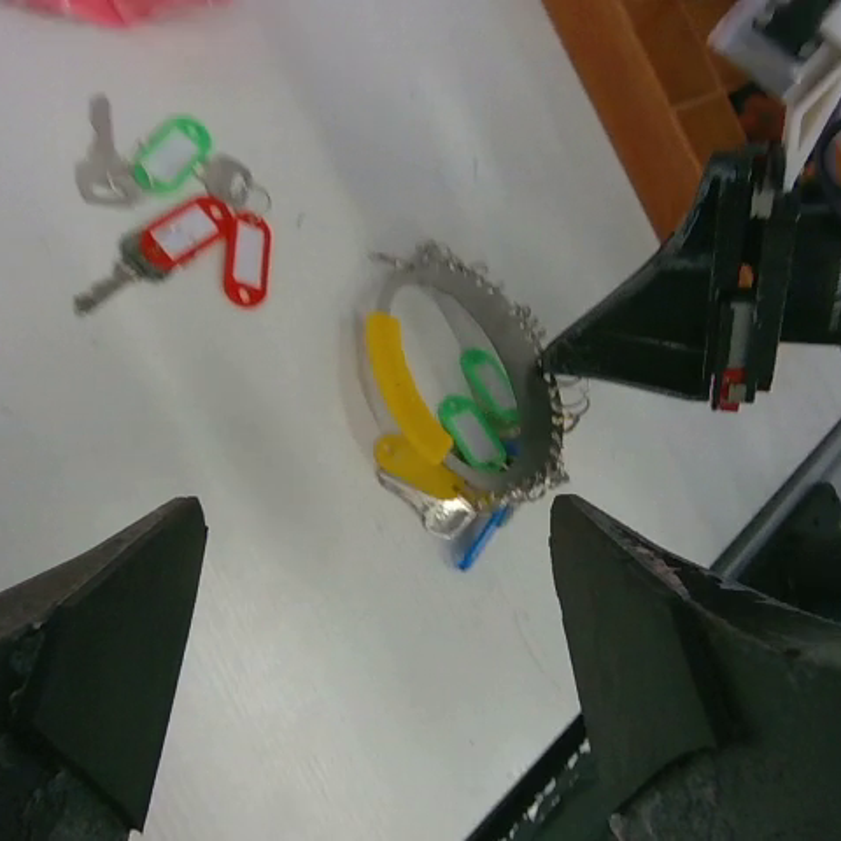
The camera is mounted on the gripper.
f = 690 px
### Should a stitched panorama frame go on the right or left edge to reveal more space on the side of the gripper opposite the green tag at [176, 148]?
right

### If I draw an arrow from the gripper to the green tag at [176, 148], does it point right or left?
left

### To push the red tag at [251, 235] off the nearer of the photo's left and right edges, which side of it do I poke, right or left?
right

